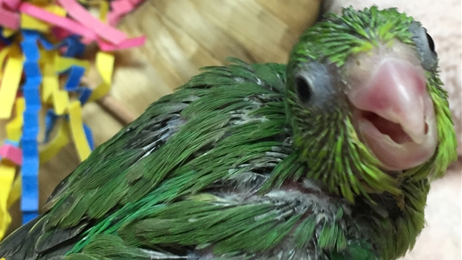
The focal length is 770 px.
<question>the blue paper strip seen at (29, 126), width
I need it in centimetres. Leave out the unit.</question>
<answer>0.3</answer>
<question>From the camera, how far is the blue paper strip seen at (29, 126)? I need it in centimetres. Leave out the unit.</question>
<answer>13.5</answer>
